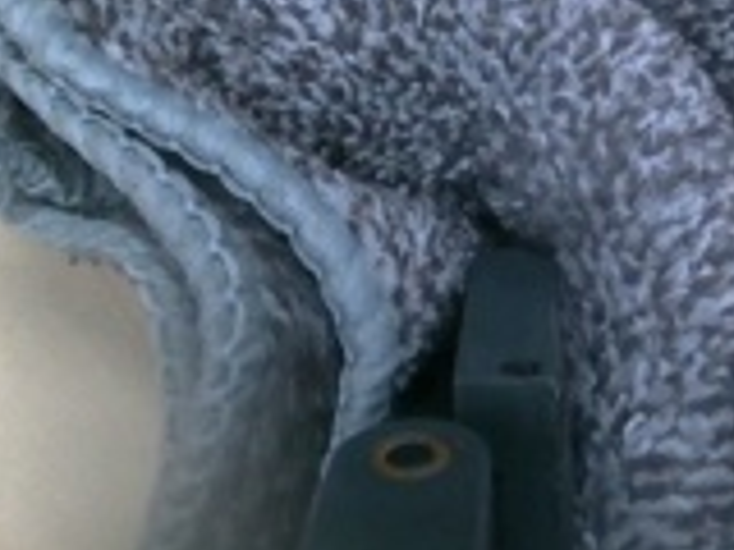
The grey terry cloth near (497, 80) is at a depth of 79 mm.
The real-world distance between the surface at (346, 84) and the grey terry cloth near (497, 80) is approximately 12 mm.
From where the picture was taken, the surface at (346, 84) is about 82 mm away.
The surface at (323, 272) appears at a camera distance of 75 mm.
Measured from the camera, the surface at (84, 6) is 75 mm away.
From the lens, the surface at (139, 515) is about 121 mm away.
